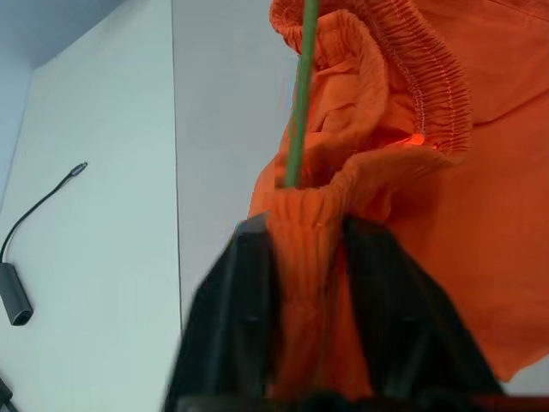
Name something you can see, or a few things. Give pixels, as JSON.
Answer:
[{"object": "hanger wire", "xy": [301, 94]}]

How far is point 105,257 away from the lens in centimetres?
37.6

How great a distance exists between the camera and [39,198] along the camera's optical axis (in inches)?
19.52

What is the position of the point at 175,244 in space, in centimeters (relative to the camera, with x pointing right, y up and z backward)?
(-9.7, -3.6, -33.1)

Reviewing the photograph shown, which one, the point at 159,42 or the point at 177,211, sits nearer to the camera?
the point at 177,211

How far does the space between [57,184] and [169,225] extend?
255 millimetres

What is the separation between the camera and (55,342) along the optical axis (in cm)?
36.7

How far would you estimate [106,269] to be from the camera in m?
0.368

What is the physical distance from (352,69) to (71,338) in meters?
0.386

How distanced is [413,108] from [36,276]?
48.2 cm

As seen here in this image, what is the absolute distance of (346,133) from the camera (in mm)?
115

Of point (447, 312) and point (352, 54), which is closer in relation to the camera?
point (447, 312)

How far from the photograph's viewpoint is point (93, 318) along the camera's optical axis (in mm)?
350

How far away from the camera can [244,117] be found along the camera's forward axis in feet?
1.154

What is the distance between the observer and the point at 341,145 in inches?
4.46

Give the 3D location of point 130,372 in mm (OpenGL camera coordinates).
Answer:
(-128, -148, -300)

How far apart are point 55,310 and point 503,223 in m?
0.442

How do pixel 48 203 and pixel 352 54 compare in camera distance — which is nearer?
pixel 352 54
